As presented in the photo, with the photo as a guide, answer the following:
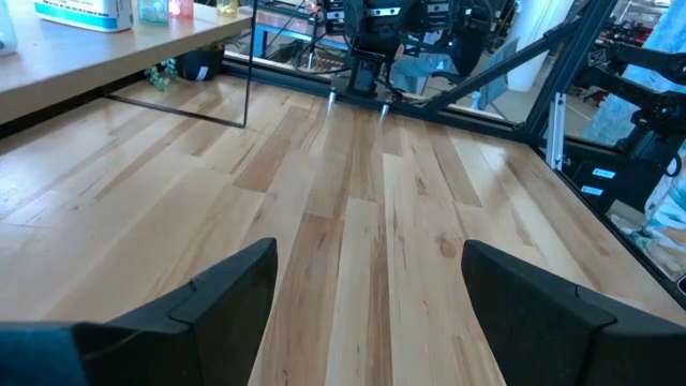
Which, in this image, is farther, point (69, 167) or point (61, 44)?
point (69, 167)

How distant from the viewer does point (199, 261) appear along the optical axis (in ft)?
0.91

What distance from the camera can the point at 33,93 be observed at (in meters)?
0.15

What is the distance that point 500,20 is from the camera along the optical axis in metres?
0.51

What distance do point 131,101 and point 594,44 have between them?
773 millimetres

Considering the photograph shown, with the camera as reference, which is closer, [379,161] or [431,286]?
[431,286]

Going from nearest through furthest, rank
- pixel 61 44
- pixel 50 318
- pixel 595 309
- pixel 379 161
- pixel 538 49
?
pixel 595 309
pixel 61 44
pixel 50 318
pixel 379 161
pixel 538 49

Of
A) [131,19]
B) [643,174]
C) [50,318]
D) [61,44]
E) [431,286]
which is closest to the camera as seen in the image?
[61,44]

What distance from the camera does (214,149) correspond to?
0.43 metres

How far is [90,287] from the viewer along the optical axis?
23.8cm

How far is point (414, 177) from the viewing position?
48.1 centimetres

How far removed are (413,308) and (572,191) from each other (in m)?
0.42

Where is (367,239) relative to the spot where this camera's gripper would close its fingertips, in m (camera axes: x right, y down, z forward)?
(0.011, 0.024, 0.238)

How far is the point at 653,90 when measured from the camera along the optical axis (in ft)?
2.22

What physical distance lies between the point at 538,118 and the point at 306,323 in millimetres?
646

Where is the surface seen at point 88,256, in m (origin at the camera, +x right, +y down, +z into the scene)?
(-0.193, 0.045, 0.258)

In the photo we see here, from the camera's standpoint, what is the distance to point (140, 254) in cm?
27.0

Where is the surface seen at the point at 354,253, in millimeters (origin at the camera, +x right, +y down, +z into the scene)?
(8, 54, 327)

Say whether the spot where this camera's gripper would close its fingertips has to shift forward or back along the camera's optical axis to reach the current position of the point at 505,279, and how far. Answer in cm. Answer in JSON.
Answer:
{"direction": "back", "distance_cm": 2.5}

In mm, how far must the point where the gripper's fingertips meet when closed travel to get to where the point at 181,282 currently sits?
203

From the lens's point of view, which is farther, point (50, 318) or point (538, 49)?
point (538, 49)

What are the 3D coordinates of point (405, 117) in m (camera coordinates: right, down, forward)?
(0.120, -0.157, 0.691)

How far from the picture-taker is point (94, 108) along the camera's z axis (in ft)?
1.47

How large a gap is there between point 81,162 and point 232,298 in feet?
1.23

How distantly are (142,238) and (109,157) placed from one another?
141 millimetres

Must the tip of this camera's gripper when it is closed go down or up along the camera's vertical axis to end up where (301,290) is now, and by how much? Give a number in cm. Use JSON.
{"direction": "down", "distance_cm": 5.6}

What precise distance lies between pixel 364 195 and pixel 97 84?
284mm
